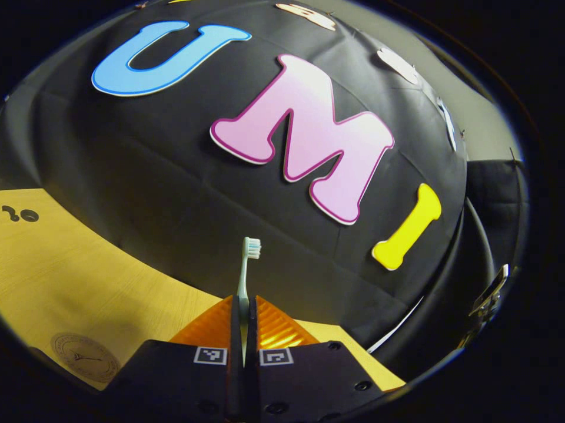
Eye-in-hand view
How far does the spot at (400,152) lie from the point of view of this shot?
It's 42.7 cm away.

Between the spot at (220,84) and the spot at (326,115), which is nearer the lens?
The spot at (220,84) is closer.

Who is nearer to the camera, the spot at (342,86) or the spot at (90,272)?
That's the spot at (90,272).

